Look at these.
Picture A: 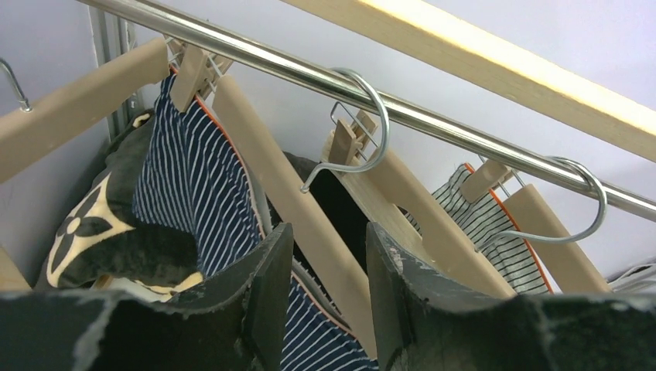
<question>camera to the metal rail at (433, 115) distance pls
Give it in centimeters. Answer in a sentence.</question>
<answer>It's roughly 14.1 centimeters from the lens.</answer>
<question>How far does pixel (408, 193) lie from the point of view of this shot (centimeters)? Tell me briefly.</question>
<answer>22.2 centimeters or so.</answer>
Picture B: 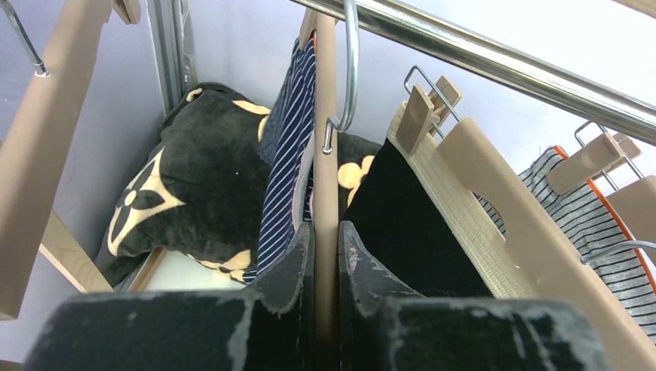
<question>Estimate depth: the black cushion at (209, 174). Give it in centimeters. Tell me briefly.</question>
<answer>46.9 centimeters or so.</answer>
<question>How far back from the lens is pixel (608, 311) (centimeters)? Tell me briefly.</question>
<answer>14.9 centimeters from the camera.</answer>
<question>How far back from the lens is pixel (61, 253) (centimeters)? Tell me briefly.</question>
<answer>30.1 centimeters, roughly.</answer>
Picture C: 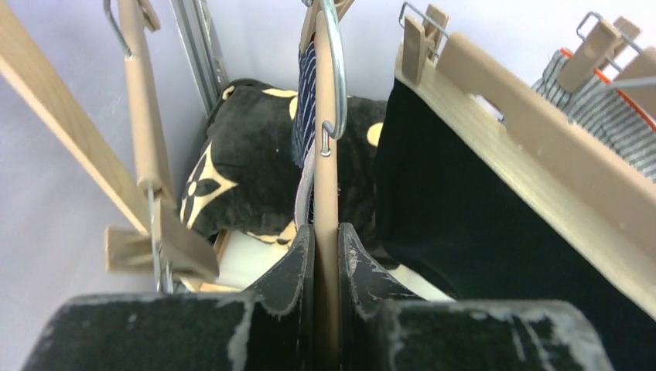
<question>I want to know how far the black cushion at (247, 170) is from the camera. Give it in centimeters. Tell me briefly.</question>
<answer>Approximately 52.0 centimeters.</answer>
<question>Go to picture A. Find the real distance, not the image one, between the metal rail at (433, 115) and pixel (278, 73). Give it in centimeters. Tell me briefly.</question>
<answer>About 6.6 centimeters.</answer>
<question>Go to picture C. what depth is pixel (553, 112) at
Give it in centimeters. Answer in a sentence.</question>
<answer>I'd say 18.2 centimeters.</answer>
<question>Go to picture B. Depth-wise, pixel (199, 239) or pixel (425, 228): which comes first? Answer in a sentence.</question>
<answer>Pixel (425, 228) is closer.</answer>
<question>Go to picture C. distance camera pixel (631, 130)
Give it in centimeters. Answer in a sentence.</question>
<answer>The camera is 24.1 centimeters from pixel (631, 130).</answer>
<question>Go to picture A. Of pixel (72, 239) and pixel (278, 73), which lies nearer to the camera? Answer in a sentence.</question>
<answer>Pixel (278, 73) is closer.</answer>
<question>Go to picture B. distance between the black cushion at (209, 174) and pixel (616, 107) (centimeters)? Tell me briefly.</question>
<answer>45.2 centimeters</answer>
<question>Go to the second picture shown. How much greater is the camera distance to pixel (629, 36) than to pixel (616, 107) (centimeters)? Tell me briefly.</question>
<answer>Around 32.9 centimeters deeper.</answer>
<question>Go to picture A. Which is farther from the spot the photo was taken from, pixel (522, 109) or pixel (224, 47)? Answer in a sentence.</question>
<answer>Pixel (522, 109) sits farther back.</answer>
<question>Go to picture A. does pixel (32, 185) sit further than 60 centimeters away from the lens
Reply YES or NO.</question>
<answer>NO</answer>
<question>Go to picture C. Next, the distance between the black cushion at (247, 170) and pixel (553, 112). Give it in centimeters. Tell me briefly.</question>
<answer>Roughly 42.4 centimeters in a straight line.</answer>
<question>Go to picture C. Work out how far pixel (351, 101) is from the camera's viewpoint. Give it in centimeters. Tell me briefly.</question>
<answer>Maybe 58.6 centimeters.</answer>
